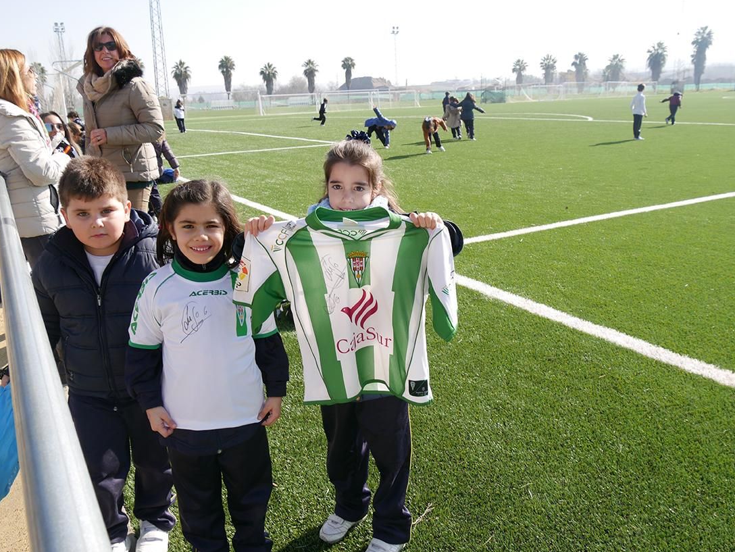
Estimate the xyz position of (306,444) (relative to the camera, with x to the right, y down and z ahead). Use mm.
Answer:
(-313, 862, 3023)

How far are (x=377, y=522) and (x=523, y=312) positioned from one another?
2701 millimetres

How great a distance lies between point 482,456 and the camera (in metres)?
2.87

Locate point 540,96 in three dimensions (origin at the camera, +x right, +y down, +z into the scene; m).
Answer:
(17.31, -17.95, 58.97)

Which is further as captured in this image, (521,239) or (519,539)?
(521,239)

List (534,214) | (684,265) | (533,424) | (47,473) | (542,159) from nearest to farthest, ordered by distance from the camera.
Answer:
(47,473), (533,424), (684,265), (534,214), (542,159)

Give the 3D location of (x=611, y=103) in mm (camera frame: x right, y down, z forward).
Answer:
(17919, -12676, 43441)

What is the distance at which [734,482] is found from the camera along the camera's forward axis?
263 centimetres

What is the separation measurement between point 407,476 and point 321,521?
472 mm

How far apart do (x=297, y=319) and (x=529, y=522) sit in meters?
1.28

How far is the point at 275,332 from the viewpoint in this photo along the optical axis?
216 cm

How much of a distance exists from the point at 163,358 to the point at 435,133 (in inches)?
597

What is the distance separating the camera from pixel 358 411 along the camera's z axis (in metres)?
2.25

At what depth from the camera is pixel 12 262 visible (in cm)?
141

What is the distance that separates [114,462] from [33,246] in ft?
6.92

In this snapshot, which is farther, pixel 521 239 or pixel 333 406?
pixel 521 239

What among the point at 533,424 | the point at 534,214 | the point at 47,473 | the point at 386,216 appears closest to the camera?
the point at 47,473

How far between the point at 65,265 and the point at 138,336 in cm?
47

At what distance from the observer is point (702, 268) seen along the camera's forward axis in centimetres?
563

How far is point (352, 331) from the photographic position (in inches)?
84.7

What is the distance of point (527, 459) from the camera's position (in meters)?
2.84

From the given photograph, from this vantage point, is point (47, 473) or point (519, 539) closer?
point (47, 473)

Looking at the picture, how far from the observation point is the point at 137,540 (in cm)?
240
